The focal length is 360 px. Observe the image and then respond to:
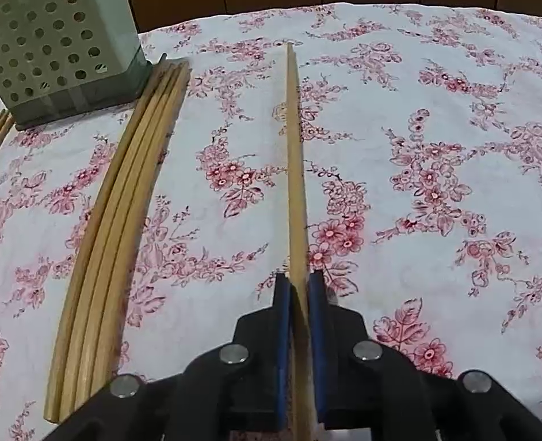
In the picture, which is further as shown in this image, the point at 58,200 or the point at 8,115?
the point at 8,115

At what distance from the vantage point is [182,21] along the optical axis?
1235 millimetres

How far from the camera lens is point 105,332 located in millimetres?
129

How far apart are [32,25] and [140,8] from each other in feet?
4.175

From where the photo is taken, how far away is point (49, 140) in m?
0.228

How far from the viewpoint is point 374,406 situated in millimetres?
62

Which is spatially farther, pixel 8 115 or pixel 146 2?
pixel 146 2

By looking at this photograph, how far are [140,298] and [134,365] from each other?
2.9 cm

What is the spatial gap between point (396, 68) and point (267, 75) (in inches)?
3.67

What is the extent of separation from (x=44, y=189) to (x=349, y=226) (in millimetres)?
186

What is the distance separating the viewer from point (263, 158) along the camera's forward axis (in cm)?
18.2

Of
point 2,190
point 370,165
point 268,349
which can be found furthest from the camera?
point 2,190

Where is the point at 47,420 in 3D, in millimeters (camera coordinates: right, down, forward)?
(-94, 84, 107)

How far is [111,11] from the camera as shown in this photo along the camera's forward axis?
7.50 inches

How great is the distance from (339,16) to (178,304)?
29.3 cm

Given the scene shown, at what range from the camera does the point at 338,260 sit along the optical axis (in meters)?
0.141

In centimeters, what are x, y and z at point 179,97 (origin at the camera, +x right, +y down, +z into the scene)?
(-6.4, -8.3, 22.5)

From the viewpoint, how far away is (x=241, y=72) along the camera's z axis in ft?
0.786

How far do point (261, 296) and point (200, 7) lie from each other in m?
1.393

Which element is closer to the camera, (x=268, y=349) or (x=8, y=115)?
(x=268, y=349)

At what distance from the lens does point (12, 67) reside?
0.654 ft

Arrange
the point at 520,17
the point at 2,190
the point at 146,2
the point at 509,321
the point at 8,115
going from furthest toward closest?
the point at 146,2, the point at 520,17, the point at 8,115, the point at 2,190, the point at 509,321

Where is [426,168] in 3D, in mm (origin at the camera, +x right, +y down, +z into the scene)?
(78, -25, 164)
